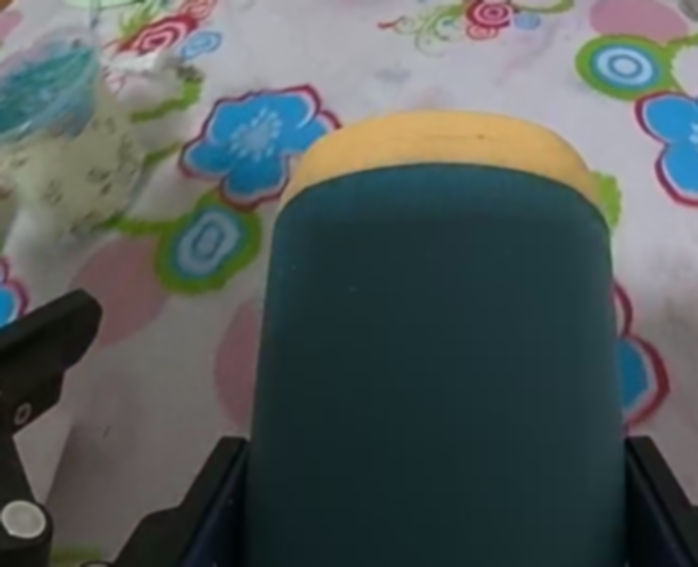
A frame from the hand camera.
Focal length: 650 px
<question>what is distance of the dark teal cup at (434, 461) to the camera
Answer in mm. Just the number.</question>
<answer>85</answer>
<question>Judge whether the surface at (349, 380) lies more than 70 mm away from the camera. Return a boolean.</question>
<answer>True</answer>
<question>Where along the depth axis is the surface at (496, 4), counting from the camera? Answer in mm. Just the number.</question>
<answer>345</answer>
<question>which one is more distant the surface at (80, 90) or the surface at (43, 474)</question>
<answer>surface at (80, 90)</answer>
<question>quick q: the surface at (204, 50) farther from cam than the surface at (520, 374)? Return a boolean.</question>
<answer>True</answer>
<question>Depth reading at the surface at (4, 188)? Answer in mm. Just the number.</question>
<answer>325</answer>
